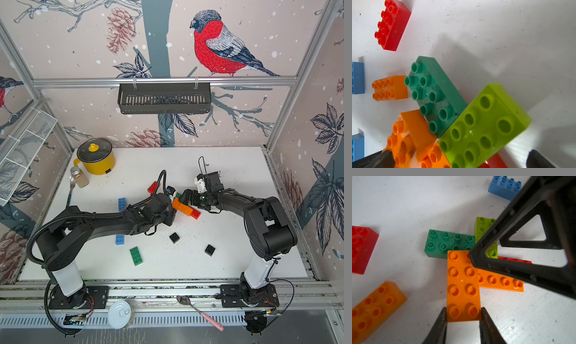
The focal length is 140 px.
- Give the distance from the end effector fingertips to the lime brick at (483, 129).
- 2.7 cm
